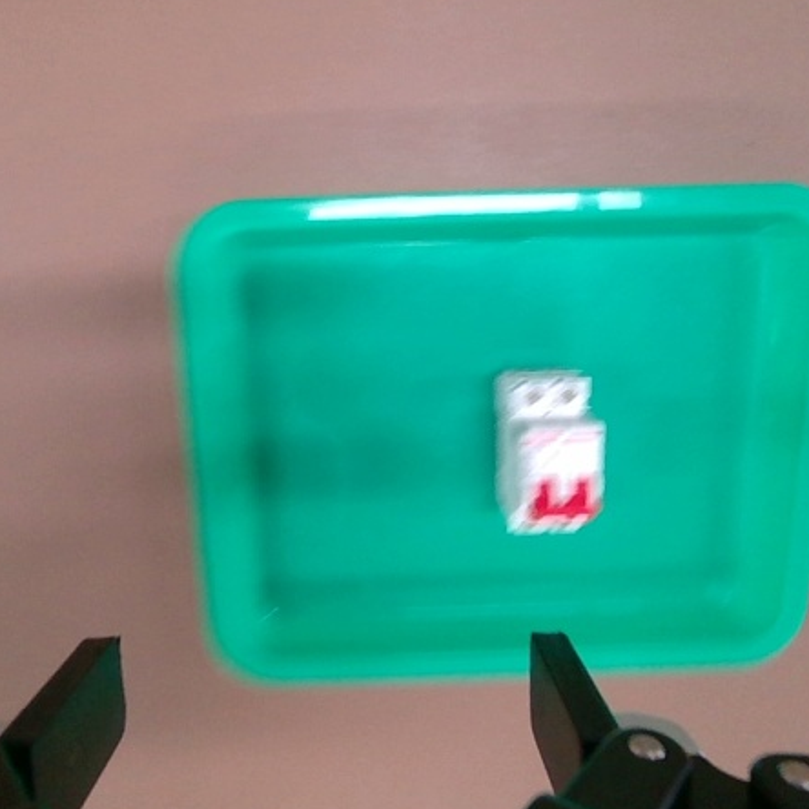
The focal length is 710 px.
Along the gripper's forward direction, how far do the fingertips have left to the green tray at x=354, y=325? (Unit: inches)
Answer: 8.9
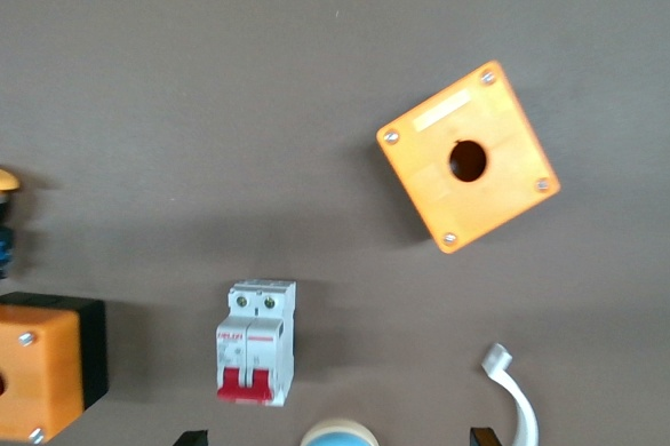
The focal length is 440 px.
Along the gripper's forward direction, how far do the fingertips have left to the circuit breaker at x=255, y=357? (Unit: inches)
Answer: 4.0
